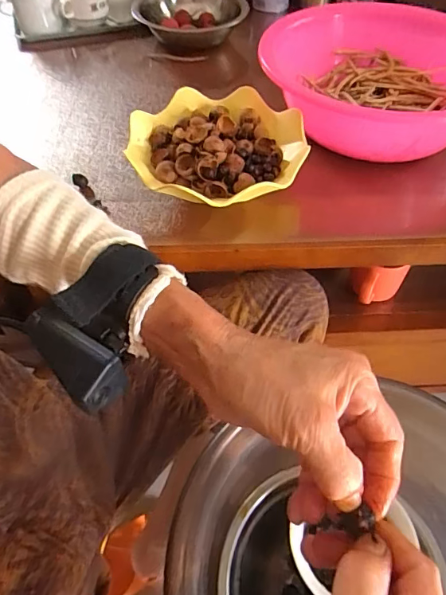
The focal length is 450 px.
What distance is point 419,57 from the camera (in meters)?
0.62

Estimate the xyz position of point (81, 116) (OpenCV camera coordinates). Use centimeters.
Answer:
(-19.8, -25.6, 63.9)

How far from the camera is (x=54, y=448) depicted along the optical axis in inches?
13.36

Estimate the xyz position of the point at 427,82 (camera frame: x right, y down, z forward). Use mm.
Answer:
(288, -303, 600)

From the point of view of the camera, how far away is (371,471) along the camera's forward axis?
22.9cm

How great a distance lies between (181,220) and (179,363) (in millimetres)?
275

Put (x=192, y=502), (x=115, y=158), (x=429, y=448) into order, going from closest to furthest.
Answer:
(x=192, y=502) < (x=429, y=448) < (x=115, y=158)

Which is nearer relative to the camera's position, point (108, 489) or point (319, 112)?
point (108, 489)

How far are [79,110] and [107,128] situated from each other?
0.210 ft

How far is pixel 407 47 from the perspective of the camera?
0.63 m

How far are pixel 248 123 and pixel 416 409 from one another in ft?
1.21

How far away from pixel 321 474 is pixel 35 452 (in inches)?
8.62

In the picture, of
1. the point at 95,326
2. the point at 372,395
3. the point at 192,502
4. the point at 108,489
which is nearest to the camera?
the point at 372,395

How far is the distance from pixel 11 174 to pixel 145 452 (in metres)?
0.28

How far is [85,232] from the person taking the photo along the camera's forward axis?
28.0cm

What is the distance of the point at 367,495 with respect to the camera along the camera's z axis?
0.22m

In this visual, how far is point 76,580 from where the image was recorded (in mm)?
328

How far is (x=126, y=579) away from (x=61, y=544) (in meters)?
0.45

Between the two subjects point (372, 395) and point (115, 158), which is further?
point (115, 158)

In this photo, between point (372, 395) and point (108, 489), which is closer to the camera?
point (372, 395)

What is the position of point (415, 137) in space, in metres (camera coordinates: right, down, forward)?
(0.216, -0.180, 0.482)

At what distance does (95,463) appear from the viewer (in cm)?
41.9

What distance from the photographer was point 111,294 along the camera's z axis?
0.25 metres
